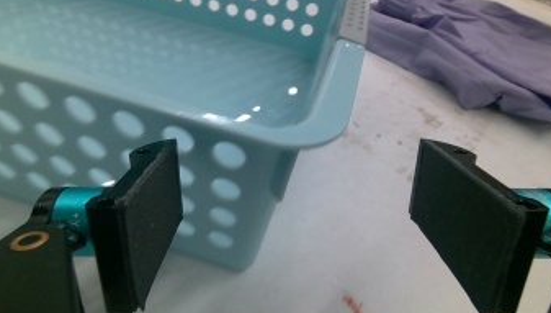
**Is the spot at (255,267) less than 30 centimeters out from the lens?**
Yes

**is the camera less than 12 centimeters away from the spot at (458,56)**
No

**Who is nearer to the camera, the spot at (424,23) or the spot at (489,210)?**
The spot at (489,210)

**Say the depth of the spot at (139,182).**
6.9 centimeters

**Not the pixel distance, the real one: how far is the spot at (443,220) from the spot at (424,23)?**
27.8 centimeters

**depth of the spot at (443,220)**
8.7 centimeters

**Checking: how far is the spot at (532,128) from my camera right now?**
27.4 centimeters

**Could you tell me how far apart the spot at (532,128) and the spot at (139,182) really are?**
30.3 centimeters

